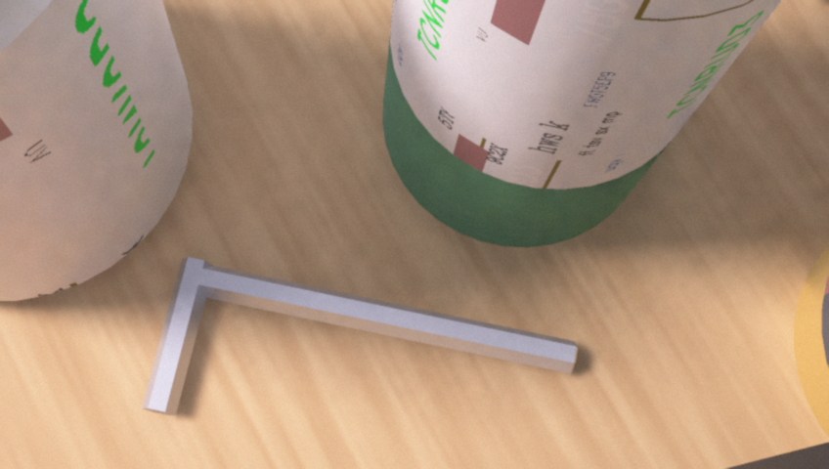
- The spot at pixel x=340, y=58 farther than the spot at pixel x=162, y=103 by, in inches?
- 1.9 in
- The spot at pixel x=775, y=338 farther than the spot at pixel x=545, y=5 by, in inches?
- 3.9 in
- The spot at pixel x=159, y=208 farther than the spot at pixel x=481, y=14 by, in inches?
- 2.9 in
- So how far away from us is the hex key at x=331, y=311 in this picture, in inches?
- 9.2 in
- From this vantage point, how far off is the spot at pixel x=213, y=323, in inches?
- 9.4 in
